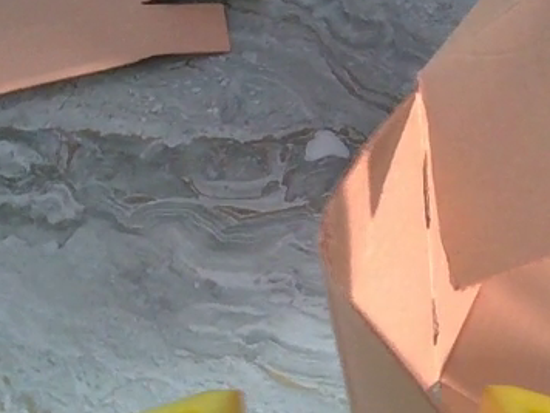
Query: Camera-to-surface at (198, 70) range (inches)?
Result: 13.4 inches
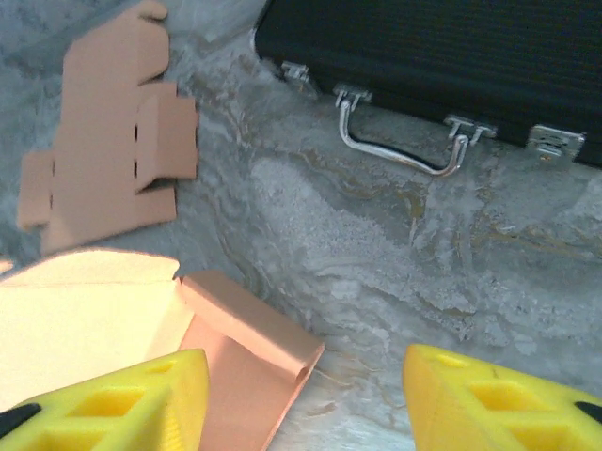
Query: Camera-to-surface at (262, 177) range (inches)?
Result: 13.8 inches
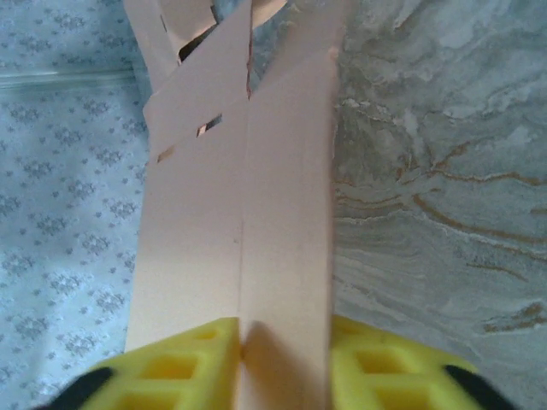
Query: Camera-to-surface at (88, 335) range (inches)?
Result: 24.3 inches
